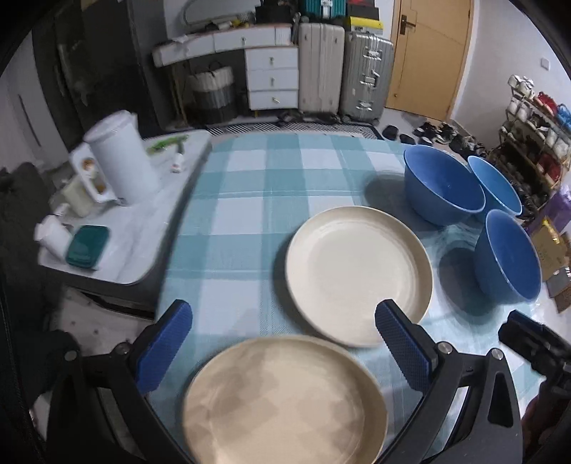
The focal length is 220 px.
distance camera to the surface at (x=332, y=79) = 118.2 cm
the surface at (x=337, y=61) z distance from camera = 106.4 cm
estimated depth of the surface at (x=423, y=225) = 32.2 cm
distant one of the surface at (x=285, y=93), the surface at (x=292, y=229) = the surface at (x=285, y=93)
